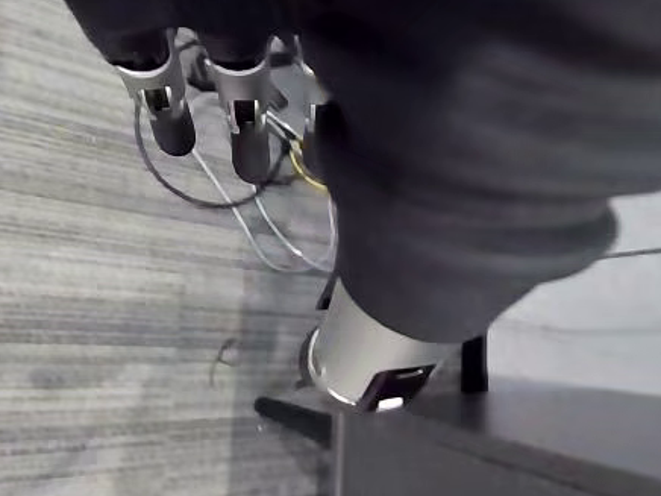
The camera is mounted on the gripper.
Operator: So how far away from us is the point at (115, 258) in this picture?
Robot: 56.3 cm
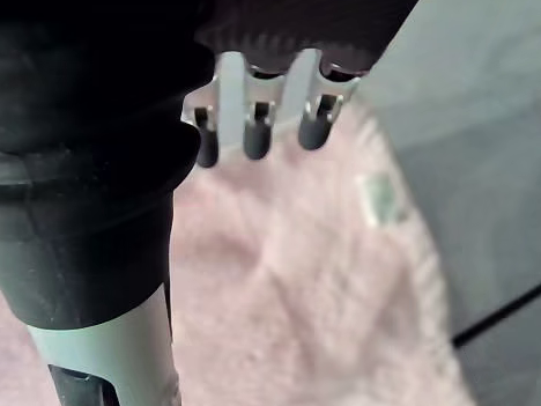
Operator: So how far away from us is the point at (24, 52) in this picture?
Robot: 3.8 cm
